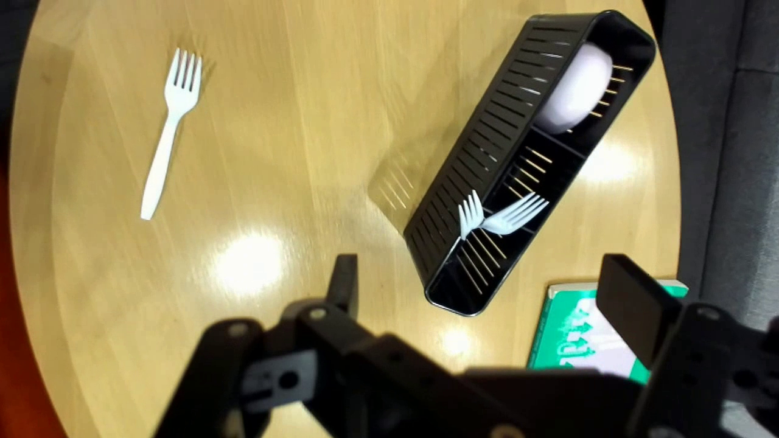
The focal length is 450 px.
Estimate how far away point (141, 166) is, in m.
0.388
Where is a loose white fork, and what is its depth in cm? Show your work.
Pixel: (171, 115)
Edge pixels: (159, 201), (189, 54)
Apparent size = √((189 - 159)² + (201 - 54)²) = 150 px
Actual size ≈ 13.2 cm
Depth = focal length · actual size / apparent size = 450 · 13.2 / 150 = 39.6 cm
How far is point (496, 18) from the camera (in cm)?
40.3
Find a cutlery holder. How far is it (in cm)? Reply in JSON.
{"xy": [496, 131], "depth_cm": 37.8}
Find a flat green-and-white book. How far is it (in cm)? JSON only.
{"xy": [566, 334], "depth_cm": 58.6}
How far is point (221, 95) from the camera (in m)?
0.378
